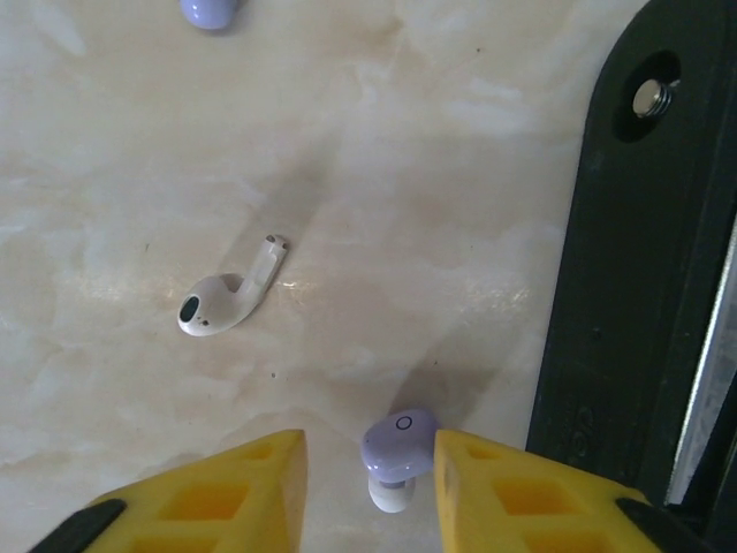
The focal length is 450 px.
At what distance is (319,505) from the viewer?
0.124 metres

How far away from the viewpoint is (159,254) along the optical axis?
0.402 feet

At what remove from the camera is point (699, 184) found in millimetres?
80

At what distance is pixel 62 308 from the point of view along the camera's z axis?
0.124 m

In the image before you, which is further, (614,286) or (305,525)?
(305,525)

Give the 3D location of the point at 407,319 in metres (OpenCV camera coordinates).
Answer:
(0.010, 0.010, 0.121)

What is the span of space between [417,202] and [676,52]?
0.204 ft

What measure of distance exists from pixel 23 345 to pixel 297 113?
3.91 inches

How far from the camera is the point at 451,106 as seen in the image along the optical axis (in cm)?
11.9

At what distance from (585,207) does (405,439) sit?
0.072 meters

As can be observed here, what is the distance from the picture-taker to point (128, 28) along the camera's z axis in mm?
120

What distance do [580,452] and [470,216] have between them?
62 millimetres

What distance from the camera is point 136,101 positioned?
121mm

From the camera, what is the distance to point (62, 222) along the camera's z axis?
12.3 cm

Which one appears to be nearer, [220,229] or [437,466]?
[437,466]

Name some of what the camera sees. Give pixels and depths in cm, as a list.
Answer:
- marble-patterned table [462, 138]: 11.9 cm
- white stemmed earbud [225, 298]: 11.3 cm

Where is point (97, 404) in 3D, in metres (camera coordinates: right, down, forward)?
(-0.076, 0.034, 0.125)
